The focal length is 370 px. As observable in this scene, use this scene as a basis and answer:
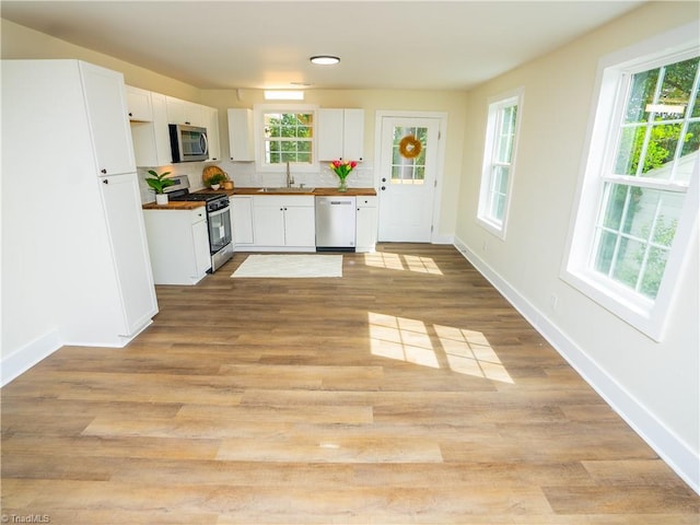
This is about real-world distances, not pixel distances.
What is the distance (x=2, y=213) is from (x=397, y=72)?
386 centimetres

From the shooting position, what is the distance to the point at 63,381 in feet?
8.23

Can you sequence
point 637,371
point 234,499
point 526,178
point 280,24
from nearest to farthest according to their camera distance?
point 234,499
point 637,371
point 280,24
point 526,178

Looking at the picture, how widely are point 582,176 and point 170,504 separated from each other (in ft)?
10.5

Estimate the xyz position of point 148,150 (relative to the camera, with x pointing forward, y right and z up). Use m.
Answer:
(3.88, -2.12, 1.18)

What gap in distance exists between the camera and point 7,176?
2482 millimetres

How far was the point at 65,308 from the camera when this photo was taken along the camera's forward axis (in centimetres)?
288

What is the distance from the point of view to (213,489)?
67.7 inches

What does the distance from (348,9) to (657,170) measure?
2101 mm

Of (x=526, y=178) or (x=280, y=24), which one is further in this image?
(x=526, y=178)

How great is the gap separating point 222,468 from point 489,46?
3.56m

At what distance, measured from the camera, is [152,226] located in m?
4.11

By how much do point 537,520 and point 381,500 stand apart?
2.21 ft

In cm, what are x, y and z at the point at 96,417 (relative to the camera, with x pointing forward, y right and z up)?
(218, -149, -91)

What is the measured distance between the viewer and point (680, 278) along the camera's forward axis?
188 cm

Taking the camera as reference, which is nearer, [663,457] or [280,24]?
[663,457]

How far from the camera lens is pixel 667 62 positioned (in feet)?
7.02

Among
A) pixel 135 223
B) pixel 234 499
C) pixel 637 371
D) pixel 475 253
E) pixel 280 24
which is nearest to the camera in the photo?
pixel 234 499

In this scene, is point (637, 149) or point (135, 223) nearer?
point (637, 149)

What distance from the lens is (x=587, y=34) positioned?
268 cm

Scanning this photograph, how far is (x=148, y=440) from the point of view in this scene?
2006 mm

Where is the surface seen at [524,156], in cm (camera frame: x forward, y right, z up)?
(372, 175, 106)

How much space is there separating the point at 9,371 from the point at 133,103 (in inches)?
96.9
